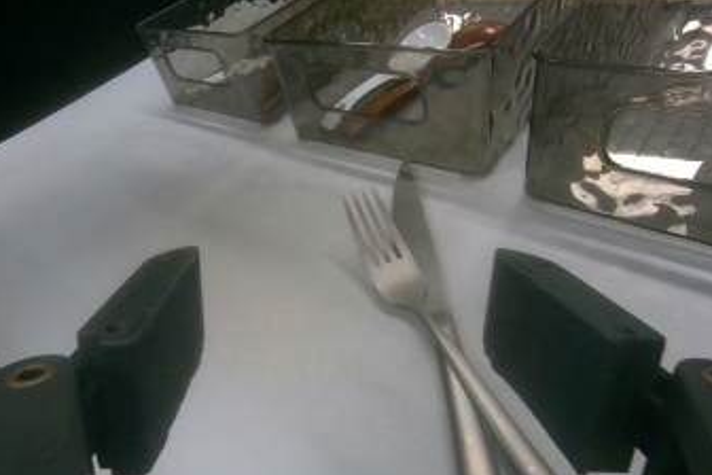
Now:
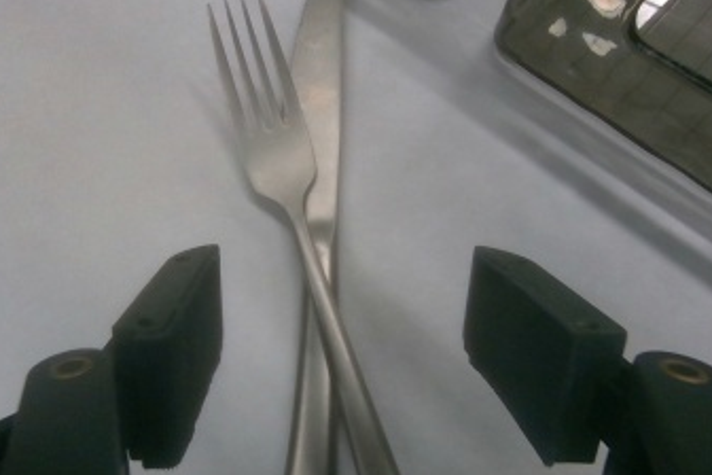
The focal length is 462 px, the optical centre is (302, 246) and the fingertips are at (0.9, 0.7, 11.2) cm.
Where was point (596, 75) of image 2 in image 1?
[606, 197]
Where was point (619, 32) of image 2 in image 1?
[608, 169]
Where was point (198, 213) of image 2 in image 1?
[346, 325]
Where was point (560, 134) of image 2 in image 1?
[595, 237]
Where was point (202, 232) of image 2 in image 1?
[352, 336]
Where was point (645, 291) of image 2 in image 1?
[708, 322]
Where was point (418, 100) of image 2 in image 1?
[484, 235]
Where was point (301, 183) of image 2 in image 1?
[419, 290]
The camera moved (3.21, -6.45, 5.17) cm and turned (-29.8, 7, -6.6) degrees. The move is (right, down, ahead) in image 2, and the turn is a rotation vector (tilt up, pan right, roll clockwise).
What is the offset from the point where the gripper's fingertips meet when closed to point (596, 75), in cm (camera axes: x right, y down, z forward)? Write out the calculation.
Same point in image 1: (606, 197)
Lens distortion: small
Corrected for the turn = (606, 197) rotated by (29.8, -7, 6.6) degrees = (597, -30)
Shift in y = -30 − 75 = -105 px
Pixels from centre = -30 − 246 = -276 px
Depth = (focal length × move down − pixels from centre × move ahead) ÷ shift = (462 × (-6.45) − (-276) × 5.17) ÷ (-105) = (-2979.9 − (-1426.92)) ÷ (-105) = -1552.98 ÷ (-105) = 14.8 cm
Right of the camera = (x − centre x) × depth ÷ focal length = (596 − 302) × 14.8 ÷ 462 = 9.4 cm
Down from the camera = (y − centre y) × depth ÷ focal length = (75 − 246) × 14.8 ÷ 462 = -5.5 cm
Offset = (right, down, depth) − fingertips = (9.4, -5.5, 14.8) − (0.9, 0.7, 11.2) = (8.5, -6.2, 3.6) cm
Between the fingers? no
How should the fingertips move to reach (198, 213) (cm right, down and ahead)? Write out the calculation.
Same point in image 1: (346, 325)
Lens distortion: small
Corrected for the turn = (346, 325) rotated by (29.8, -7, 6.6) degrees = (294, 79)
Shift in y = 79 − 213 = -134 px
Pixels from centre = 79 − 246 = -167 px
Depth = (focal length × move down − pixels from centre × move ahead) ÷ shift = (462 × (-6.45) − (-167) × 5.17) ÷ (-134) = (-2979.9 − (-863.39)) ÷ (-134) = -2116.51 ÷ (-134) = 15.8 cm
Right of the camera = (x − centre x) × depth ÷ focal length = (198 − 302) × 15.8 ÷ 462 = -3.6 cm
Down from the camera = (y − centre y) × depth ÷ focal length = (213 − 246) × 15.8 ÷ 462 = -1.1 cm
Offset = (right, down, depth) − fingertips = (-3.6, -1.1, 15.8) − (0.9, 0.7, 11.2) = (-4.5, -1.8, 4.6) cm
Between the fingers? no
